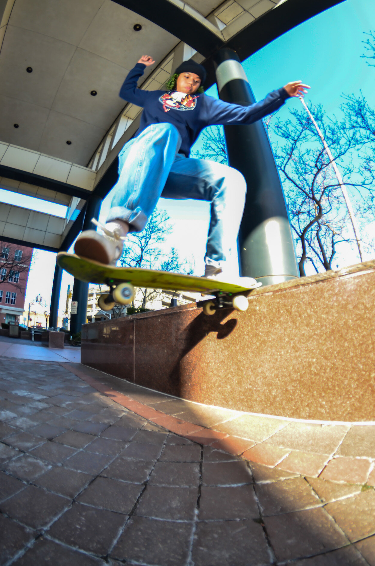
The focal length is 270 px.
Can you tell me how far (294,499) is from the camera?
1.08m

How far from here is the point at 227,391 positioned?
95.9 inches

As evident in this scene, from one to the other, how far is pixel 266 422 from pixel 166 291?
2166 cm

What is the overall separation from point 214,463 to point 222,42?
8.63m

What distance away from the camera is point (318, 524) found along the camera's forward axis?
0.93 meters

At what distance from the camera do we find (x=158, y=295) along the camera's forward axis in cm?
2294

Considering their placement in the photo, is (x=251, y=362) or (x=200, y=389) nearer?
(x=251, y=362)

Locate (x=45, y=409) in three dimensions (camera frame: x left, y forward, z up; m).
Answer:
(1.14, 2.18, -1.02)

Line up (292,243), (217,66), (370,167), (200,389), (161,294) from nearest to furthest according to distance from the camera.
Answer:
(200,389)
(292,243)
(217,66)
(370,167)
(161,294)

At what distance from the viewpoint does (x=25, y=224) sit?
18539mm

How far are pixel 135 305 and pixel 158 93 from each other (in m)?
24.6

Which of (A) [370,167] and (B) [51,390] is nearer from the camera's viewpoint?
(B) [51,390]

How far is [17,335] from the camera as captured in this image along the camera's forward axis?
1751 cm

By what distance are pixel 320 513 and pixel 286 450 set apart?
54 cm

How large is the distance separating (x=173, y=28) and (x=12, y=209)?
623 inches

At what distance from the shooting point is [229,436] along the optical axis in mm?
1795

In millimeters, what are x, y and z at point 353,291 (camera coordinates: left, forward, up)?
(-1129, 1807, -57)

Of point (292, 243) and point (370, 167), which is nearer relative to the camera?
point (292, 243)

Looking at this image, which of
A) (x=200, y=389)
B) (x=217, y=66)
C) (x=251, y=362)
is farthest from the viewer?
(x=217, y=66)

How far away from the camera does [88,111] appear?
1187 centimetres

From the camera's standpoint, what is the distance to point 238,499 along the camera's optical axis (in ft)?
3.68

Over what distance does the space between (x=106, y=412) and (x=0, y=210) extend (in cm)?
2012

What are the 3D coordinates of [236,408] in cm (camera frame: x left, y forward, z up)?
(-43, 233, -110)
